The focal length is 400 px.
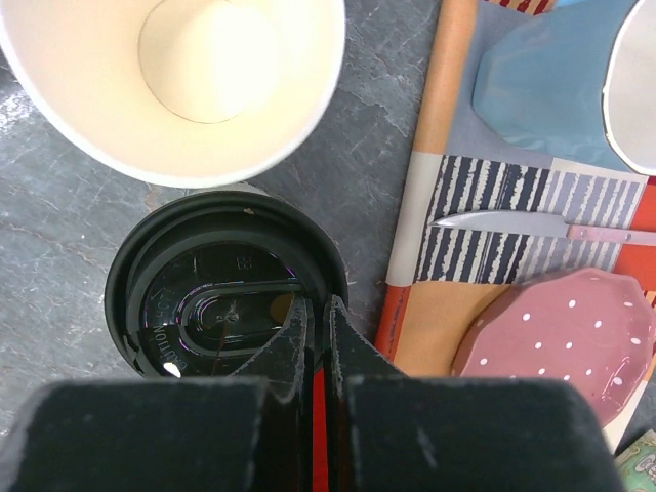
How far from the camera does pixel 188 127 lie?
0.194m

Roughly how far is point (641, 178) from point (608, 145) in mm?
200

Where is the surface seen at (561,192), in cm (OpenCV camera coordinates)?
(17.8, -4.1, 30.1)

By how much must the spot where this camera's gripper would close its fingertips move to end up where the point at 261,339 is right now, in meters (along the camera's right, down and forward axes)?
(-0.023, 0.015, 0.007)

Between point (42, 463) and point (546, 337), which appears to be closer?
point (42, 463)

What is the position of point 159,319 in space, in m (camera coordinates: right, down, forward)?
(-0.062, 0.027, 0.149)

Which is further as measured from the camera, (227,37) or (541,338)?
(541,338)

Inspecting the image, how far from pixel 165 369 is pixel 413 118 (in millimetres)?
205

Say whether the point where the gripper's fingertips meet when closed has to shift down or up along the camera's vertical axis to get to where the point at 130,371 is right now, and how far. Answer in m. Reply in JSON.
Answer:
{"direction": "down", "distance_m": 0.064}

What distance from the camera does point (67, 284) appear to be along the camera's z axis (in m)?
0.242

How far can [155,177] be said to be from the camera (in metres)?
0.116

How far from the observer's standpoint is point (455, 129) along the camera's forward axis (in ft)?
0.862

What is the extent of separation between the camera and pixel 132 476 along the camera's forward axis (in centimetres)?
3.0

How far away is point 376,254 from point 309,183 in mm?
71

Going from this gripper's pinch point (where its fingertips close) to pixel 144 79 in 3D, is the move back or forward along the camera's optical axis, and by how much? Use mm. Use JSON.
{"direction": "forward", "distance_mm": 48}

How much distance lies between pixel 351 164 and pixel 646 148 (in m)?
0.152

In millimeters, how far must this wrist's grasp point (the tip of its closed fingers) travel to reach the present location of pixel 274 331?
23

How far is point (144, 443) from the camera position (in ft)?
0.103

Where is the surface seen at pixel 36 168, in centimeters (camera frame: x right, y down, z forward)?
(-16.0, -4.3, 21.8)

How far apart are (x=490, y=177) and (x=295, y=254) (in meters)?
0.197

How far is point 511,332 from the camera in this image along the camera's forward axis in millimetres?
323

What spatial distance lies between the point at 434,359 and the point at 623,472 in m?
0.277

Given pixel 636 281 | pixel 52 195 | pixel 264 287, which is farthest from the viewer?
pixel 636 281

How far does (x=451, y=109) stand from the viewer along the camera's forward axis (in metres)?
0.250

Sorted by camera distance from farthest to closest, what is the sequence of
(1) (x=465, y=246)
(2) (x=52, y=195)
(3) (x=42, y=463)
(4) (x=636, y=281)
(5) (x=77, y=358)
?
(4) (x=636, y=281), (1) (x=465, y=246), (5) (x=77, y=358), (2) (x=52, y=195), (3) (x=42, y=463)

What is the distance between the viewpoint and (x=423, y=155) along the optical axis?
255mm
